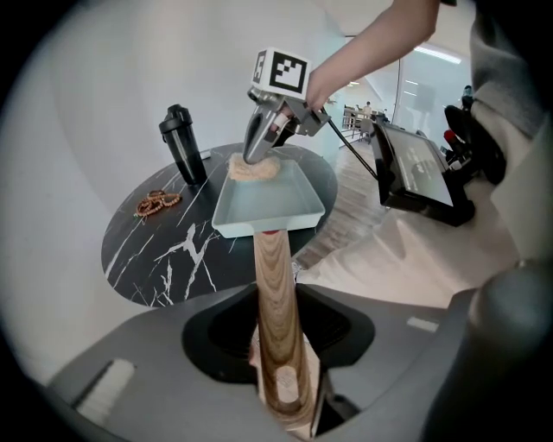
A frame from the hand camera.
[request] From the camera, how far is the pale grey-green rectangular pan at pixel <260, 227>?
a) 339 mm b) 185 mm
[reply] b)
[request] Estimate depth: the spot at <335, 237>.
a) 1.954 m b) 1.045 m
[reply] b)
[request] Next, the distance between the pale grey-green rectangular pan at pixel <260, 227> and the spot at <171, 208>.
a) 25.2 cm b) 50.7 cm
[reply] a)
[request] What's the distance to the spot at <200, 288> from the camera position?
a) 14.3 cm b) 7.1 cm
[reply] a)
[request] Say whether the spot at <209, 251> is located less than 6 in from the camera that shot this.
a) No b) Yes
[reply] a)
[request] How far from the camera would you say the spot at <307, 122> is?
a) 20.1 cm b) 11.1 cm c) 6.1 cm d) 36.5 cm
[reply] a)
